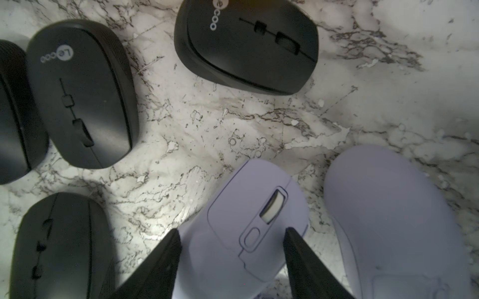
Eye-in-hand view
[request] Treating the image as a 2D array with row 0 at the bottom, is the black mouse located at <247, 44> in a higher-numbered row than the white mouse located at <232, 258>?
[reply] Yes.
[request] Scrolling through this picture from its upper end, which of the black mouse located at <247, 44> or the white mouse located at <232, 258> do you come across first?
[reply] The black mouse.
